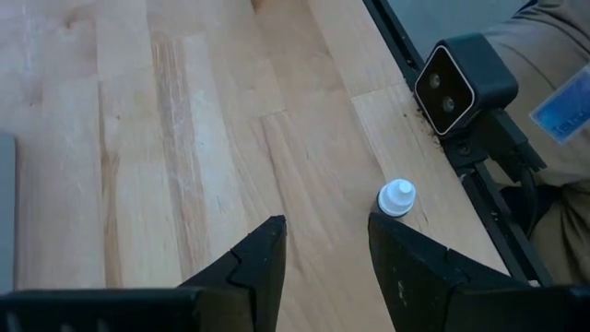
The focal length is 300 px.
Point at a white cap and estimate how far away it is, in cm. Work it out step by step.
Location: (396, 198)
Edge pixels: (378, 197), (415, 197)
Size in the image = 415 - 378 = 37 px
Physical size ~ 1.9 cm
Distance from the camera = focal length * physical size / size in the image = 300 * 1.9 / 37 = 15.4 cm
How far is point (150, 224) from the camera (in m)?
0.19
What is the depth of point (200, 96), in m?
0.23
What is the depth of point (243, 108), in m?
0.22
